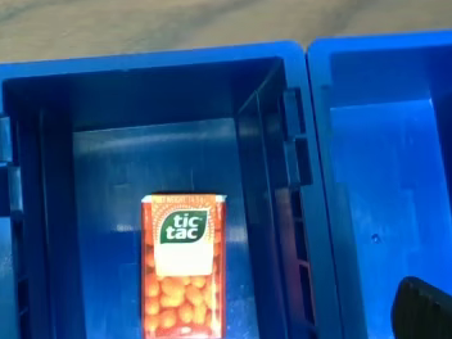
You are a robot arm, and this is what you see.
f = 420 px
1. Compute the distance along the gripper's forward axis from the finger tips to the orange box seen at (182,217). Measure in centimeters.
Approximately 5.9 cm
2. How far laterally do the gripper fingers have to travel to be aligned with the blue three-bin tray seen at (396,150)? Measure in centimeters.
9.9 cm to the right
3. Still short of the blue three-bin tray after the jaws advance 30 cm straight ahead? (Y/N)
N
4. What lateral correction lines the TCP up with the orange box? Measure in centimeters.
0.4 cm to the left
